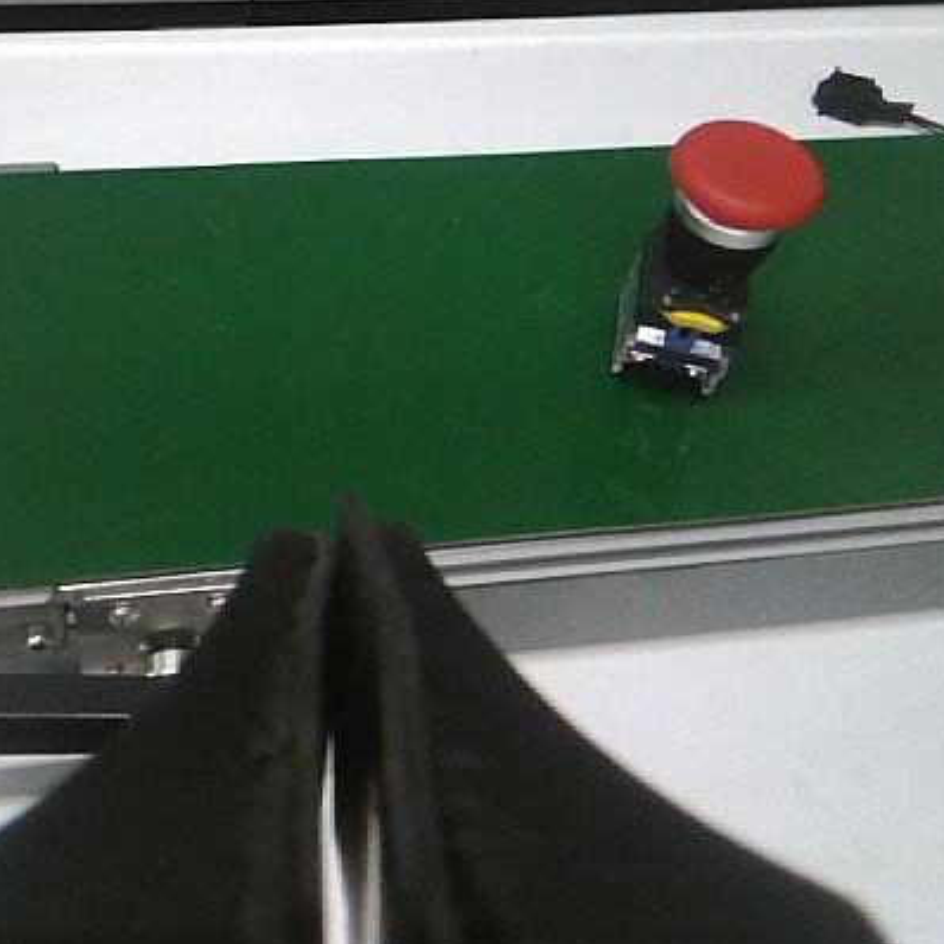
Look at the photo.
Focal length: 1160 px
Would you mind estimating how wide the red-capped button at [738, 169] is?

3.7 centimetres

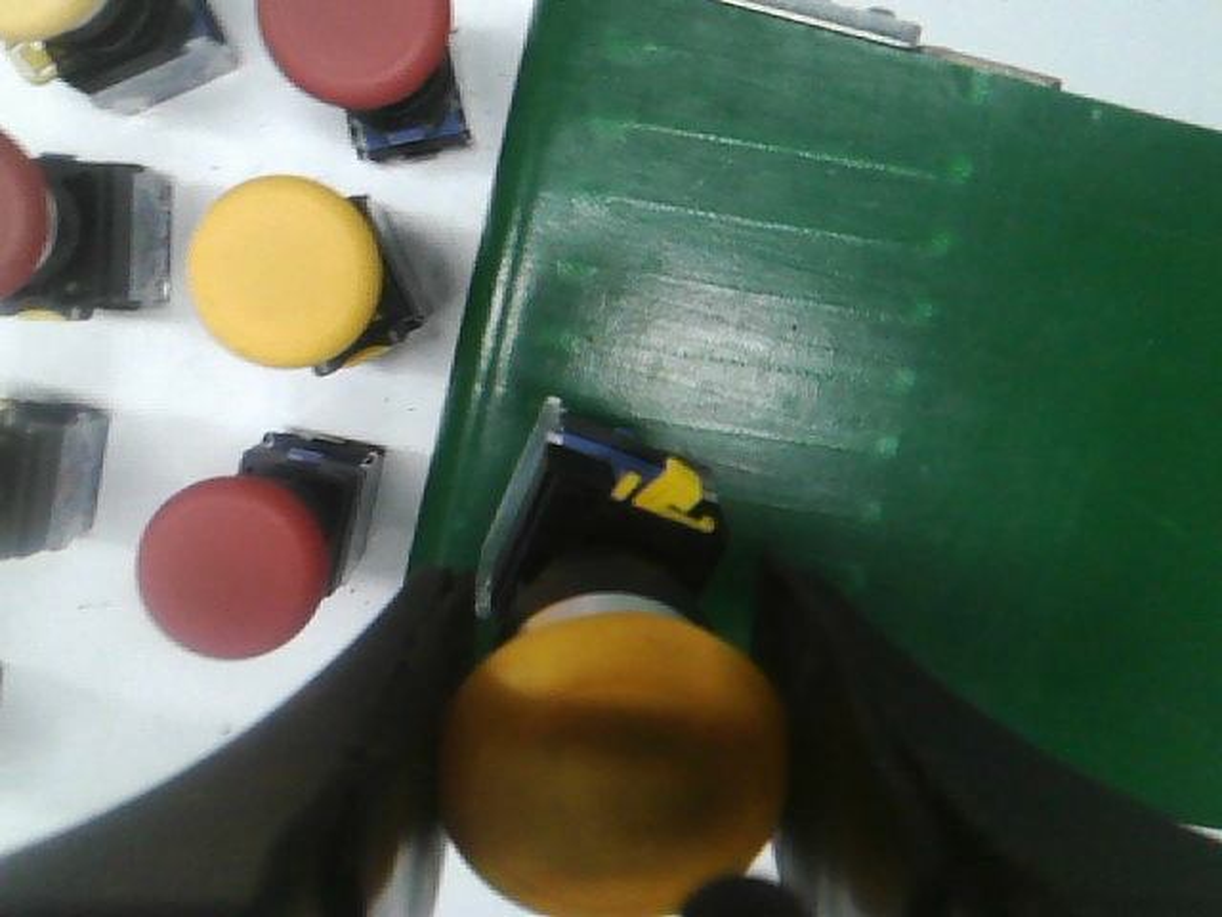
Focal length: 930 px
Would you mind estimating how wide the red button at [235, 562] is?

3.8 centimetres

